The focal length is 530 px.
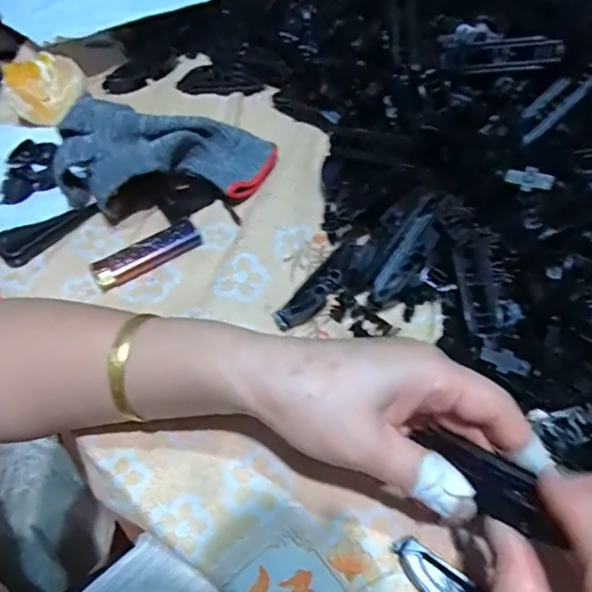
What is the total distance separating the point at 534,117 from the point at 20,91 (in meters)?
0.392

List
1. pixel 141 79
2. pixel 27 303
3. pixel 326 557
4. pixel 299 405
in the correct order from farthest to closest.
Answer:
pixel 141 79, pixel 27 303, pixel 326 557, pixel 299 405

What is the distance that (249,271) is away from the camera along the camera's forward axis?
14.16 inches

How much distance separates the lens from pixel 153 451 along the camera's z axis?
0.965ft

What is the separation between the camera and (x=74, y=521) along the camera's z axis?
570 mm

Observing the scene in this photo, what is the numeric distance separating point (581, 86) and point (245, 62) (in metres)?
0.273

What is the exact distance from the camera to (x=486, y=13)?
1.384 feet

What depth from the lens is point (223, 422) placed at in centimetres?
30.5

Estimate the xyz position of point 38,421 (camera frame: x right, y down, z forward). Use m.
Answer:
(-0.139, 0.068, 0.276)

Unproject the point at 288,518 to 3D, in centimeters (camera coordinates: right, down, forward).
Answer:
(-0.4, 11.6, 27.0)

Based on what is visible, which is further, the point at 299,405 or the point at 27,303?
the point at 27,303

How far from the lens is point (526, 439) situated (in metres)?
0.223

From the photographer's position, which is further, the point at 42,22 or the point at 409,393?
the point at 42,22

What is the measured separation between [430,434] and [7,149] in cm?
39.0

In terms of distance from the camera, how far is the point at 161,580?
0.289m

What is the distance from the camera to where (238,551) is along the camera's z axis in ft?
0.861

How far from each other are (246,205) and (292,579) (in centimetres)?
26.2

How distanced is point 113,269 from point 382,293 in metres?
0.182

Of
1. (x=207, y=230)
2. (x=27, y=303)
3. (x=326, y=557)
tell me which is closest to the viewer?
(x=326, y=557)

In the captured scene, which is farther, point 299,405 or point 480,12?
point 480,12

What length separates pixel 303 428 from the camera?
0.215m

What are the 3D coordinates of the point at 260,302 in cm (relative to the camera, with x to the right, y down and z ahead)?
(-2.4, 0.5, 35.0)

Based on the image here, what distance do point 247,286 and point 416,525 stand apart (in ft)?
0.582
